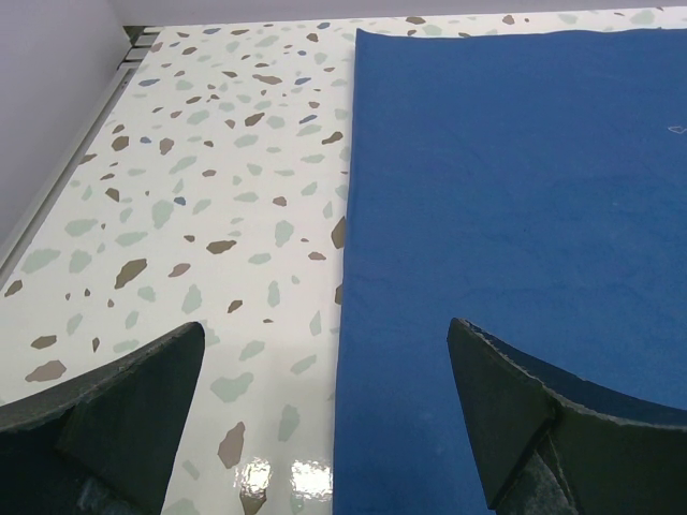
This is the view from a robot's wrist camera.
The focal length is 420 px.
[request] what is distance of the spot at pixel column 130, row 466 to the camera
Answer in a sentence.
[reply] That's 9.6 centimeters.
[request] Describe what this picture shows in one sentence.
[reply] Two dark gripper fingers reach in over a speckled white surface that is partly covered by a plain blue cloth.
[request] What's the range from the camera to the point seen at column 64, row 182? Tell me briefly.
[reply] Depth: 33.9 centimeters.
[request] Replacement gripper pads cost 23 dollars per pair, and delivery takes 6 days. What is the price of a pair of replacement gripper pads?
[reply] 23 dollars
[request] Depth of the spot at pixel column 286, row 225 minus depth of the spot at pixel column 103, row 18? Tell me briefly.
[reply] Roughly -16.7 centimeters.
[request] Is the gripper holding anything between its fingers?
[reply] No, nothing.
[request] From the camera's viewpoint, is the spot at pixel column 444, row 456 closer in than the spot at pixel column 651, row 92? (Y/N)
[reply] Y.
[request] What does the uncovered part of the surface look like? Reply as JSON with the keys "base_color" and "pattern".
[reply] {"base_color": "white", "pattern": "terrazzo-like brown, grey-green and blue flecks"}
